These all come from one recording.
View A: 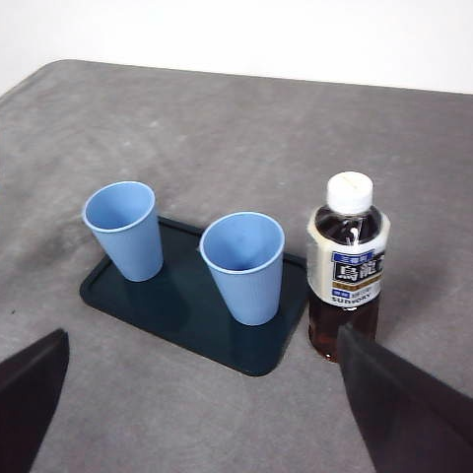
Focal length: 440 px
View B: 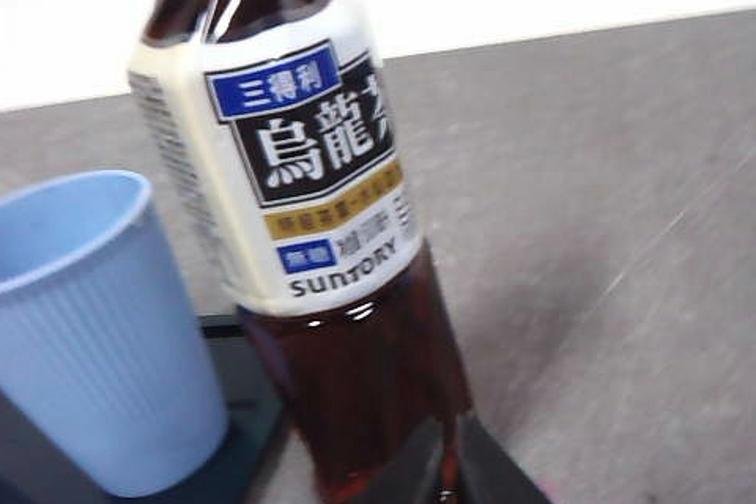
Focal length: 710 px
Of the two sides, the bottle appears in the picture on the left.
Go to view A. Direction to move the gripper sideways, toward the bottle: right.
